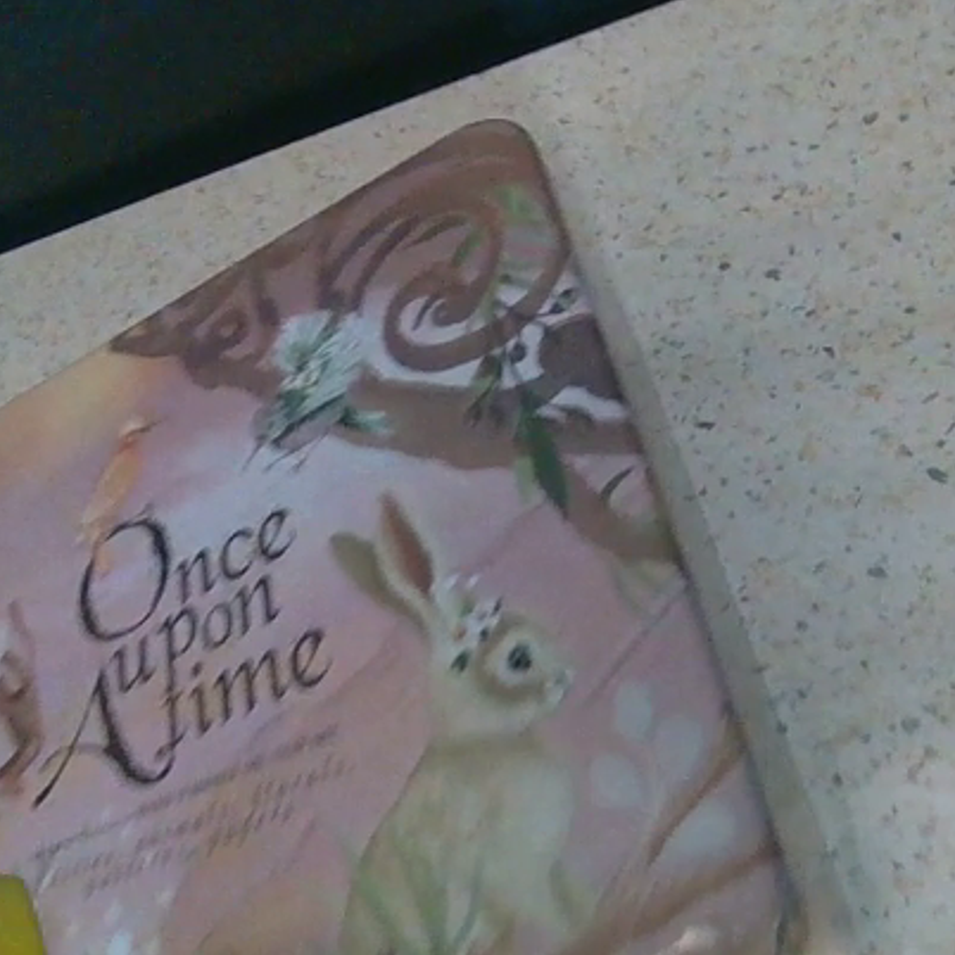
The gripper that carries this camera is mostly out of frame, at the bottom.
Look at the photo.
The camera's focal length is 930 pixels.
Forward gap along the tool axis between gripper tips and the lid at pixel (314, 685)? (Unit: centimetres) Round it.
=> That'd be 7 centimetres.
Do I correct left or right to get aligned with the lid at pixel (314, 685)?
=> That's left.
